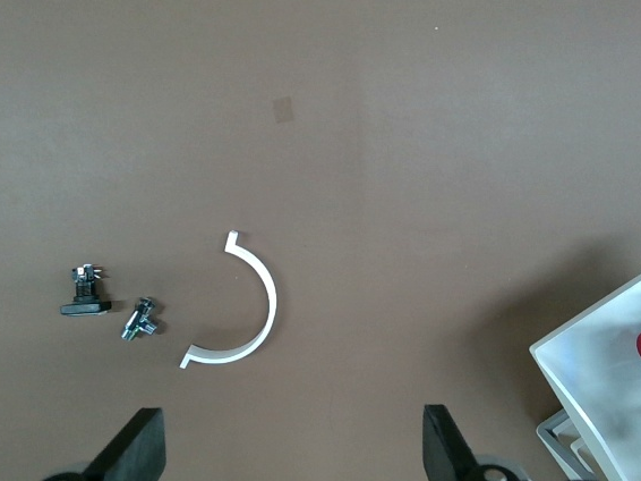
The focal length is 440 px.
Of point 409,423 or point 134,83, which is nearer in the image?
point 134,83

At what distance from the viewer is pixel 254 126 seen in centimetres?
55.5

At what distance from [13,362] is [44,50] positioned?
41.0cm

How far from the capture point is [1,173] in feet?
1.83

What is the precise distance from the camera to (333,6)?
536mm

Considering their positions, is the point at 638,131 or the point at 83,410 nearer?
the point at 638,131

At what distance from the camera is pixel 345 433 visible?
24.16 inches

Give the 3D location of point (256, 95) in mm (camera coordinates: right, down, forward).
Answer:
(-80, -180, 550)

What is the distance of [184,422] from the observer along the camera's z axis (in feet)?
2.00

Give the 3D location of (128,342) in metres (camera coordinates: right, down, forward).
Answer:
(-0.261, 0.138, 0.592)

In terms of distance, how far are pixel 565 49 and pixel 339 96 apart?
289mm

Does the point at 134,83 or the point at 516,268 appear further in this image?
the point at 516,268

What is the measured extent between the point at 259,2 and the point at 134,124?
0.704ft

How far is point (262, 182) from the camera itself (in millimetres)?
565

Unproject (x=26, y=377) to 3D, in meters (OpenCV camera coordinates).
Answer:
(-0.403, 0.187, 0.596)

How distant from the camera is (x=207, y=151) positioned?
55.9 cm

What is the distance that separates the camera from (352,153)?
0.56m

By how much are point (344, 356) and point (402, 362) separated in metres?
0.08

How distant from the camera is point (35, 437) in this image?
0.61 metres

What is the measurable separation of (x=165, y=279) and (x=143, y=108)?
219mm

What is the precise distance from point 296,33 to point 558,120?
1.147ft
